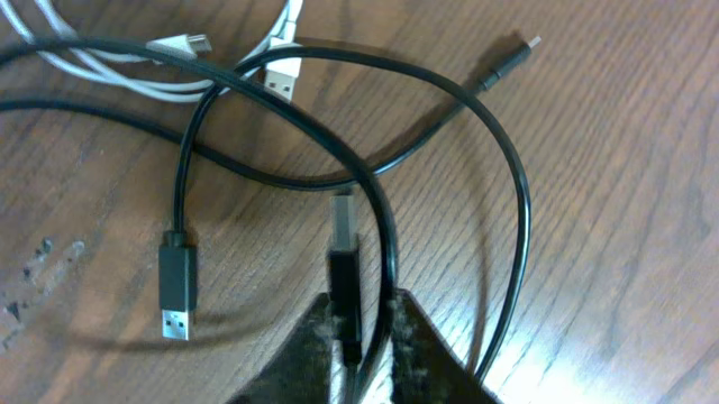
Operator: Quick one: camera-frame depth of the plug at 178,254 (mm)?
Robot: It's roughly 149 millimetres from the lens.
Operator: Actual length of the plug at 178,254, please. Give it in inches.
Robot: Approximately 1.8 inches.
